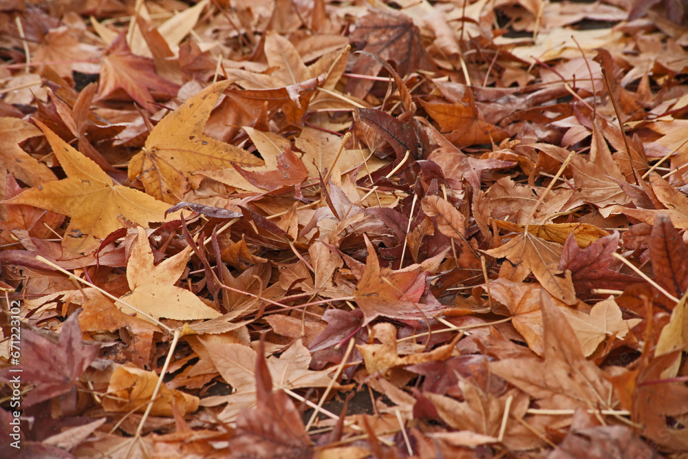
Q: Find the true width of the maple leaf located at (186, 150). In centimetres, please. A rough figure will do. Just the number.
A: 10
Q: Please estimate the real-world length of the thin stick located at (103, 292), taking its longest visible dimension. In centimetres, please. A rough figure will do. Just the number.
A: 9
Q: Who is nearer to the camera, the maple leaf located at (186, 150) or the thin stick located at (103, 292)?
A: thin stick
